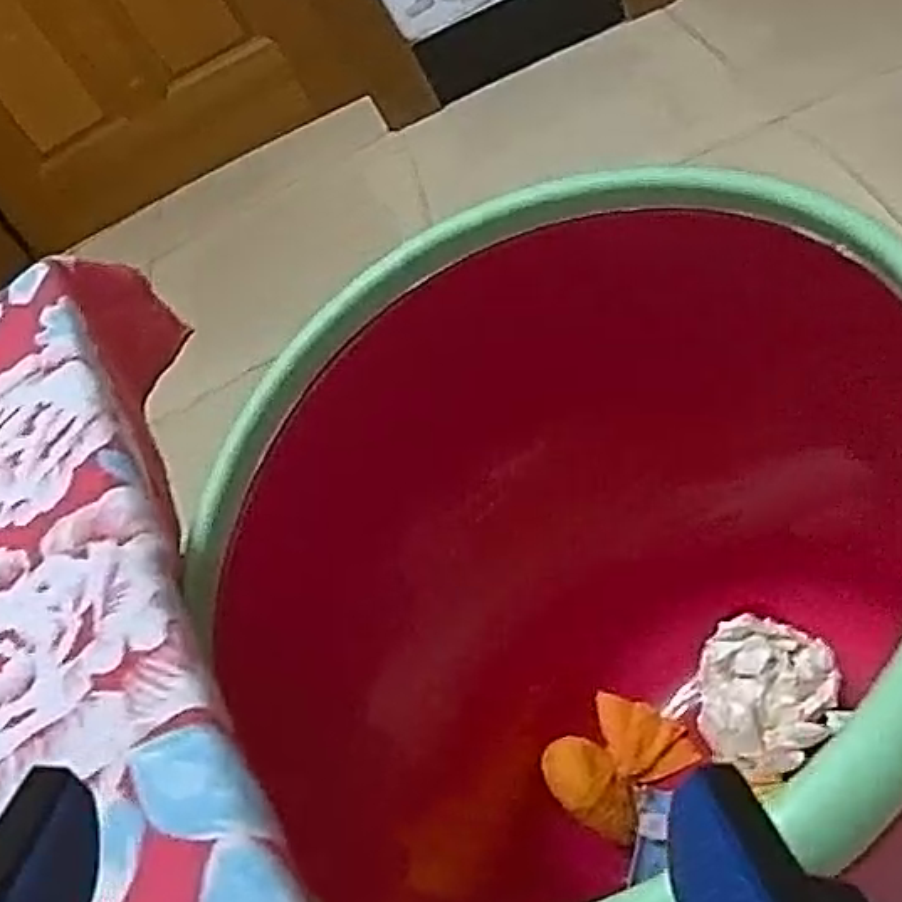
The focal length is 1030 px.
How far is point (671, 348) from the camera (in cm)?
34.6
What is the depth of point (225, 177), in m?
1.880
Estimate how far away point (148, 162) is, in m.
1.914
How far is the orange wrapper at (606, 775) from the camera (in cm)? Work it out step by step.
Real span ≈ 6.3 cm
Endpoints: (572, 816), (660, 712)
Span in the image = √((660 - 572)² + (816 - 712)²) = 136 px
Distance = focal length × real span / span in the image = 1030 × 6.3 / 136 = 47.7 cm
